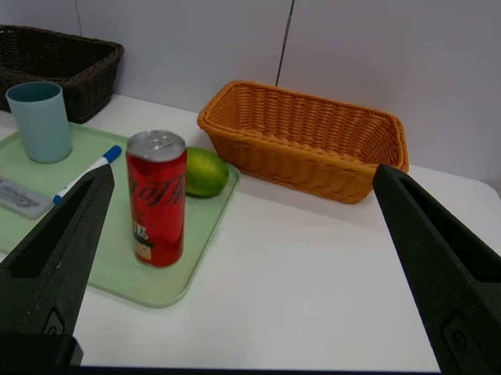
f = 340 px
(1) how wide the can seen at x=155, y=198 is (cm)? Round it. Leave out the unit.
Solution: 5
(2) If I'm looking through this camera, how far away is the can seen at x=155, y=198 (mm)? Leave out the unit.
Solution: 310
